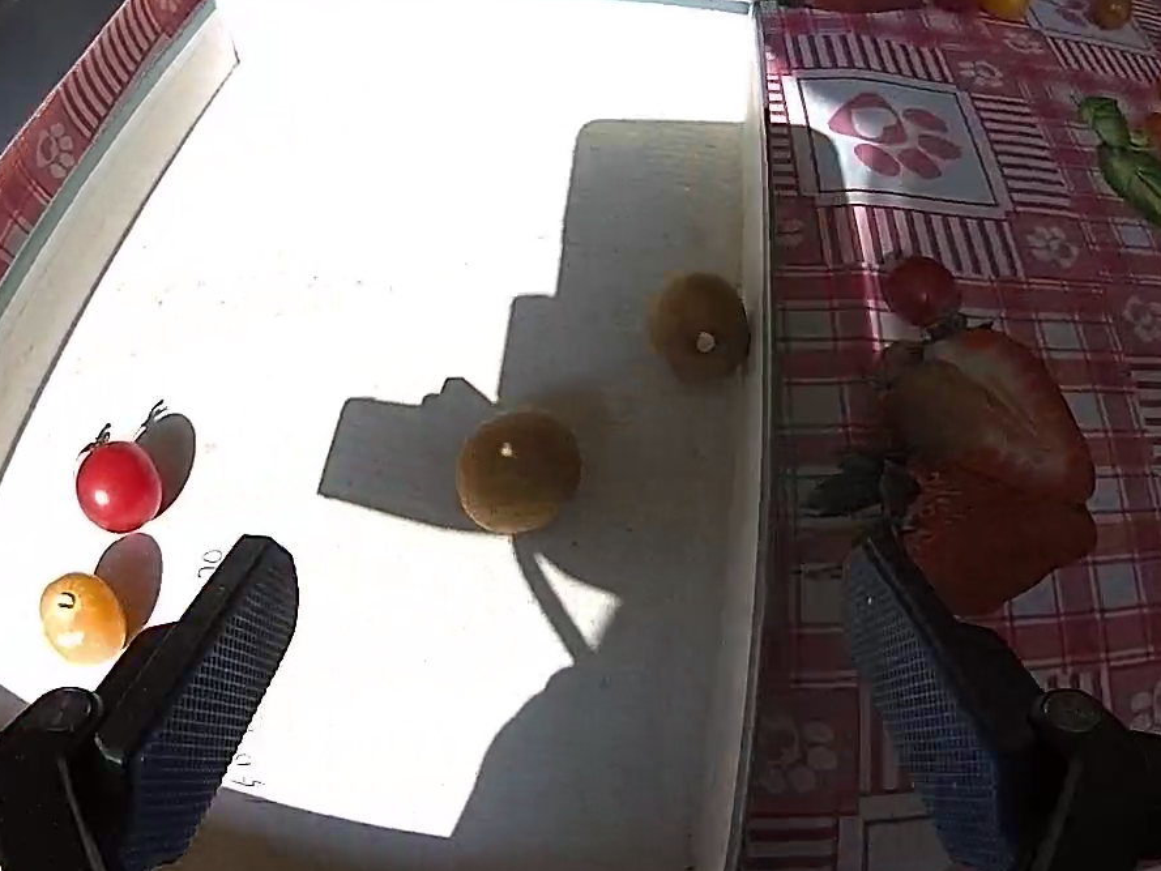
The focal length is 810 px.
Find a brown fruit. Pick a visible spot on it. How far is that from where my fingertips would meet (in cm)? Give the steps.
Where the fingertips would meet: at (565, 537), depth ≈ 13.1 cm
Brown fruit: at (519, 469), depth ≈ 16.9 cm
Ahead = object depth - fingertip depth = 16.9 - 13.1 = 3.8 cm
Right of the fingertips ≈ -1.0 cm
Down from the fingertips ≈ -0.5 cm
Total distance = √(ahead² + right² + down²) = √(3.8² + (-1.0)² + (-0.5)²) = 4.0 cm
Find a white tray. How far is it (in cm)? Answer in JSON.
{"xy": [366, 216], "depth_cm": 24.3}
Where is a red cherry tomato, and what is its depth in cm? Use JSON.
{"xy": [119, 481], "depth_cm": 17.0}
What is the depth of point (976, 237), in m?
0.233
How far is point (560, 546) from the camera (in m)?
0.178
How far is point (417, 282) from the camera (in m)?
0.226
